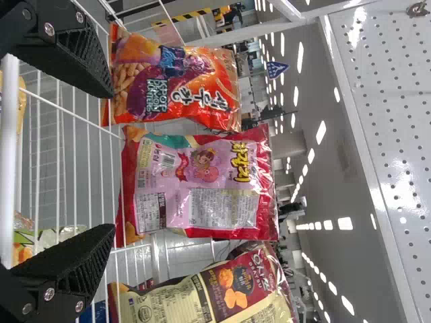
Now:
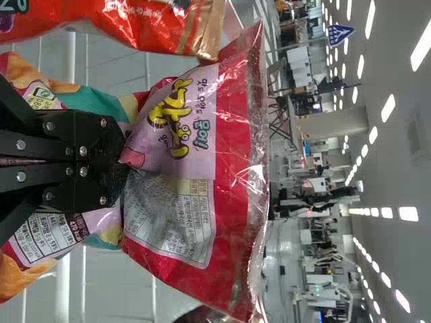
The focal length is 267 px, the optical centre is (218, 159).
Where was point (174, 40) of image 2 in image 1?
[225, 124]
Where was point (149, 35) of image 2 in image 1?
[215, 122]
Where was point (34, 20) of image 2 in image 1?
[167, 117]
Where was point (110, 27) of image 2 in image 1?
[200, 120]
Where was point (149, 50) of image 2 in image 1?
[214, 128]
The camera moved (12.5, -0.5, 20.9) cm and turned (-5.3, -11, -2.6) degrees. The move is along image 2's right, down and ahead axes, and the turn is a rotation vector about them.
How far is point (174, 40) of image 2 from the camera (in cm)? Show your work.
Match in image 1: (225, 124)
Lens distortion: small
Corrected for the turn = (225, 124) rotated by (5.3, 11, 2.6) degrees = (280, 99)
Disparity in x = 280 − 174 = 106 px
Pixels from centre = 280 − 218 = 62 px
Depth = (focal length × move right − pixels from centre × move ahead) ÷ disparity = (267 × 12.5 − 62 × 20.9) ÷ 106 = (3337.5 − 1295.8) ÷ 106 = 2041.7 ÷ 106 = 19.3 cm
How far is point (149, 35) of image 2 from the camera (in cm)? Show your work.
Match in image 1: (215, 122)
Lens distortion: small
Corrected for the turn = (215, 122) rotated by (5.3, 11, 2.6) degrees = (270, 97)
Disparity in x = 270 − 149 = 121 px
Pixels from centre = 270 − 218 = 52 px
Depth = (focal length × move right − pixels from centre × move ahead) ÷ disparity = (267 × 12.5 − 52 × 20.9) ÷ 121 = (3337.5 − 1086.8) ÷ 121 = 2250.7 ÷ 121 = 18.6 cm
